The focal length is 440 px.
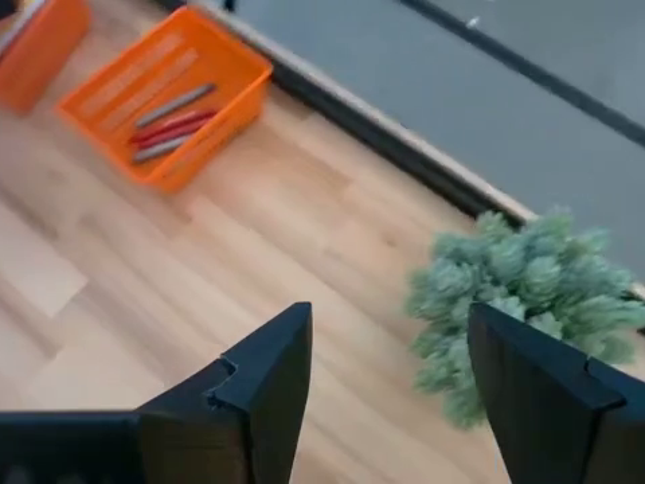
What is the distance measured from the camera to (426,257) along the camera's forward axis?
38.6 cm

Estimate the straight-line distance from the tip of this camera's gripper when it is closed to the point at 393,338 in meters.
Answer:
0.266

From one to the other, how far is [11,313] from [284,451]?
1.285 ft

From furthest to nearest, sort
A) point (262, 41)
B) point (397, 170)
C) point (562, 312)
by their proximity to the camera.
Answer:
point (262, 41) → point (397, 170) → point (562, 312)

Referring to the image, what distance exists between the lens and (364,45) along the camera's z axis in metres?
1.482

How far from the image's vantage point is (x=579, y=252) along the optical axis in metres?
0.245

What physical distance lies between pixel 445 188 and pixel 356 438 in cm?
23.0

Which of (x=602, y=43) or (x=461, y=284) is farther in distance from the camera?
(x=602, y=43)

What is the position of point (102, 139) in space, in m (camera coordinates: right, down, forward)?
(-0.202, -0.095, 0.417)

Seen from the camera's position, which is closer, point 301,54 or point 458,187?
point 458,187

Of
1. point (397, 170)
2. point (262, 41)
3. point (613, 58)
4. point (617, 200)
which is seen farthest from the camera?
point (613, 58)

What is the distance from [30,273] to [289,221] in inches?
8.89

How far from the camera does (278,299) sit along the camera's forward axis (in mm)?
378

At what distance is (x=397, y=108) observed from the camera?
1390 mm

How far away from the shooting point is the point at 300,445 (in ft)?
1.110

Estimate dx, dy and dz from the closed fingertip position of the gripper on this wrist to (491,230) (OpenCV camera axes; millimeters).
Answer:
(94, -27, 175)

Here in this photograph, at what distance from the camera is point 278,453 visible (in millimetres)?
77

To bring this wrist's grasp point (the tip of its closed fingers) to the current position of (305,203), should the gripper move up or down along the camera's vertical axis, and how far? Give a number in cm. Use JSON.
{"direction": "up", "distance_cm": 5.4}

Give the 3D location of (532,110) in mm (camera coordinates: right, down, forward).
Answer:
(693, -432, 1386)

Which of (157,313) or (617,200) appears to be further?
(617,200)

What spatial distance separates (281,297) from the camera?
378mm

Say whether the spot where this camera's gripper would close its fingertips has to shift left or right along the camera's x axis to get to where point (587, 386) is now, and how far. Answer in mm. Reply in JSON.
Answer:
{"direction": "right", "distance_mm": 21}

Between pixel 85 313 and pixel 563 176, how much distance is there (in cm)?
135.4

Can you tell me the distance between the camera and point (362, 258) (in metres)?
0.388

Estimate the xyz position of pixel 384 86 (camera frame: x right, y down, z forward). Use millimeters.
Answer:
(207, -509, 1420)

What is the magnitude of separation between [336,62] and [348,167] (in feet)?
3.815

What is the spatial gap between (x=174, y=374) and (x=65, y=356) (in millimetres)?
90
